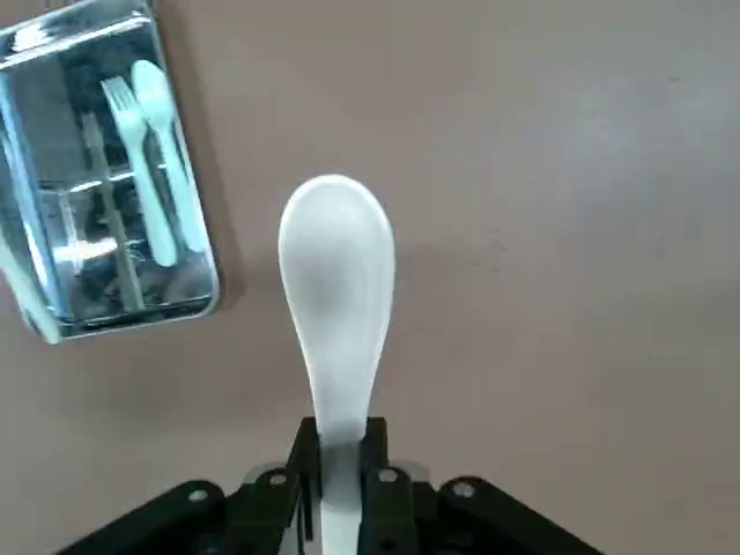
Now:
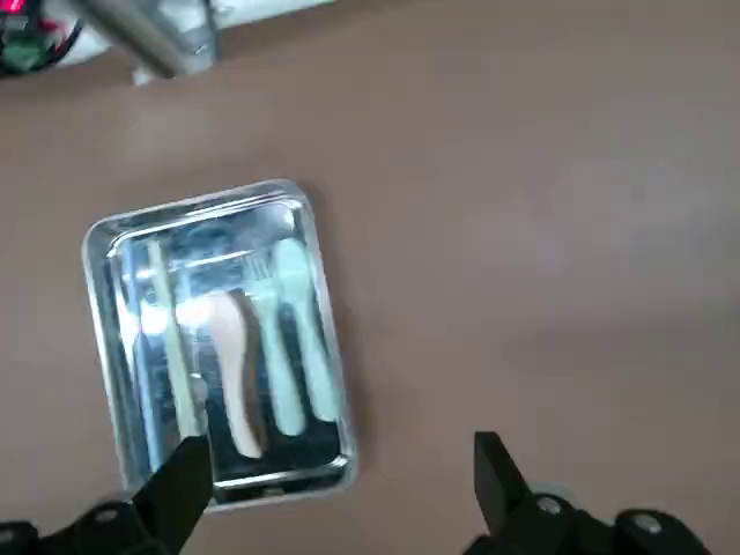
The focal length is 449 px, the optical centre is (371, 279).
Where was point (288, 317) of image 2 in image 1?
[153, 145]
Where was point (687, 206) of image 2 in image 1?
out of view
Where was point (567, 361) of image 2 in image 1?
[432, 187]
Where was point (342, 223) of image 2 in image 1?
[201, 40]
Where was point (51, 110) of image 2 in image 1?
out of view
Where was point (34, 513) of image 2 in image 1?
out of view
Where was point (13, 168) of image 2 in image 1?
out of view
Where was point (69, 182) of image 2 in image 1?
out of view
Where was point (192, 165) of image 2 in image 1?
out of view
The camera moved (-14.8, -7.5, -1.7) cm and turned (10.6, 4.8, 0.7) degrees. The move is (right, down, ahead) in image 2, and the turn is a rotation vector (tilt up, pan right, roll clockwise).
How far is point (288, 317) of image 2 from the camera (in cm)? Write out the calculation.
In image 1: (153, 145)
Lens distortion: small
Without the rotation = (153, 145) rotated by (-10.6, -4.8, -0.7) degrees = (113, 231)
Shift in x = 113 - 288 = -175 px
Pixels from centre = 113 - 371 = -258 px
Depth = (focal length * move right - pixels from centre * move ahead) / shift = (449 * (-14.8) - (-258) * (-1.7)) / (-175) = (-6645.2 - 438.6) / (-175) = -7083.8 / (-175) = 40.5 cm
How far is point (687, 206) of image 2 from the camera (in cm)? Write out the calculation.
In image 1: out of view, so can't triangulate
Estimated depth ≈ 36.7 cm
